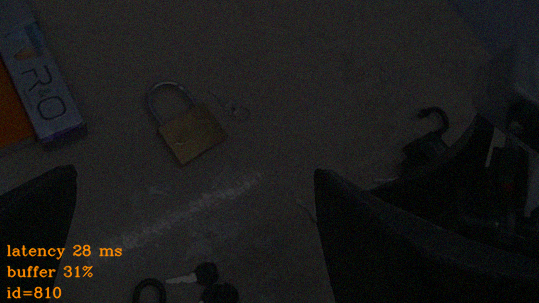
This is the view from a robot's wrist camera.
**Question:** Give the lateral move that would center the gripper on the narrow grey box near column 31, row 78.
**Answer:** Best guess: 0.176 m to the left.

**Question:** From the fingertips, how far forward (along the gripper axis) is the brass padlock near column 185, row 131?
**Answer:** Approximately 0.209 m.

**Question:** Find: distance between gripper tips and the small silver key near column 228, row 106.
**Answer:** 0.361 m from the fingertips.

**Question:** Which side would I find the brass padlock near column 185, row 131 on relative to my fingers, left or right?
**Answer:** Left, judging by the image.

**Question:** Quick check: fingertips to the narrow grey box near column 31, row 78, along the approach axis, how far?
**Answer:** About 0.218 m.

